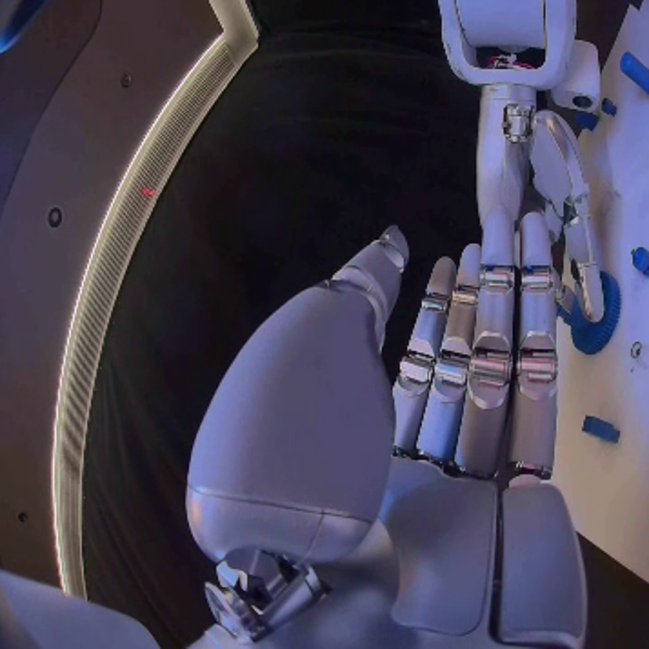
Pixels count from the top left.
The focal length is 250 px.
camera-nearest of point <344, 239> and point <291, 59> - Point <344, 239>
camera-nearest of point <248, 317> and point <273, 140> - Point <248, 317>
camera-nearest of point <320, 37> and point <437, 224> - Point <437, 224>
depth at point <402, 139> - 27.1 inches
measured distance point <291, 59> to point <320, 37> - 8.6 inches
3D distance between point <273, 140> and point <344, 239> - 20.8 inches
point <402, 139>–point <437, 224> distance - 11.7 inches
